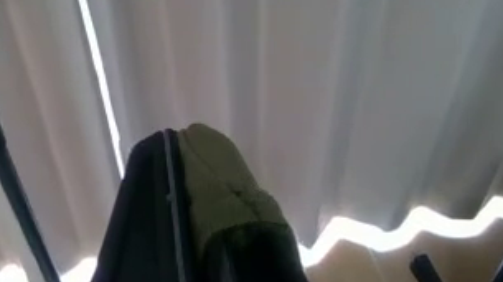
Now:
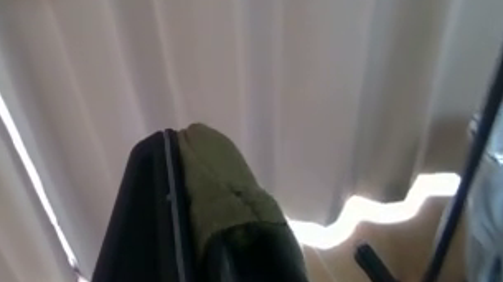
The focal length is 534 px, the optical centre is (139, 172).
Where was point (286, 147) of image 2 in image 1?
[362, 143]
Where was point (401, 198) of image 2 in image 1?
[470, 216]
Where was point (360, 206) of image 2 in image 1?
[425, 217]
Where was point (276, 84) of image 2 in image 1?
[366, 77]
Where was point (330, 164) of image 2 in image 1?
[405, 168]
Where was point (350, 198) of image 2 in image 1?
[416, 208]
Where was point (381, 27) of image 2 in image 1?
[488, 35]
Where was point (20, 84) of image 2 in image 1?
[118, 37]
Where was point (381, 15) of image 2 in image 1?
[491, 23]
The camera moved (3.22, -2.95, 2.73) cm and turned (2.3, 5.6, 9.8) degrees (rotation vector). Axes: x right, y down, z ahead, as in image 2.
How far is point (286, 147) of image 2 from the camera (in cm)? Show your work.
Match in image 1: (362, 143)
Lens distortion: small
With the camera's turn undone = (362, 143) rotated by (-2.3, -5.6, -9.8) degrees = (297, 133)
Shift in y = 133 - 147 = -14 px
Pixels from centre = 133 - 172 = -39 px
Depth = (focal length · move down - pixels from centre · move ahead) / shift = (534 · (-2.95) - (-39) · 2.73) / (-14) = (-1575.3 - (-106.47)) / (-14) = -1468.83 / (-14) = 104.9 cm
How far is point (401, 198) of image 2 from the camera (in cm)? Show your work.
Match in image 1: (470, 216)
Lens distortion: small
With the camera's turn undone = (470, 216) rotated by (-2.3, -5.6, -9.8) degrees = (407, 185)
Shift in y = 185 - 198 = -13 px
Pixels from centre = 185 - 172 = 13 px
Depth = (focal length · move down - pixels from centre · move ahead) / shift = (534 · (-2.95) - 13 · 2.73) / (-13) = (-1575.3 - 35.49) / (-13) = -1610.79 / (-13) = 123.9 cm
